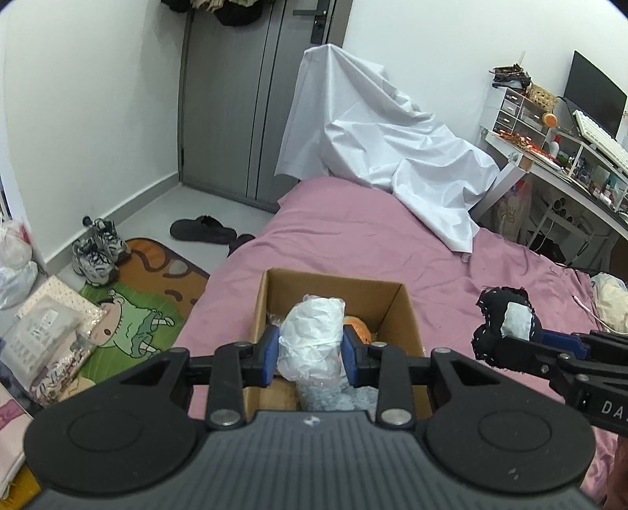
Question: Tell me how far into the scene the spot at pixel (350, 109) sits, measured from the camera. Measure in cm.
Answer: about 73.3 centimeters

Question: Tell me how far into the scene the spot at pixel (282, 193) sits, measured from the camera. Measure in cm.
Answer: about 139.0 centimeters

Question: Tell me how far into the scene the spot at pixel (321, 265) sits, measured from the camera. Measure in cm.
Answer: about 44.7 centimeters

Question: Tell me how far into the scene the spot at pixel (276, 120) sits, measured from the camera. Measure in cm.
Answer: about 118.6 centimeters

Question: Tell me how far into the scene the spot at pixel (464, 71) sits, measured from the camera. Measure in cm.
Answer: about 81.3 centimeters

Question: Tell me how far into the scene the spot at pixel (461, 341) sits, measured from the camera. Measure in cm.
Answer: about 37.4 centimeters

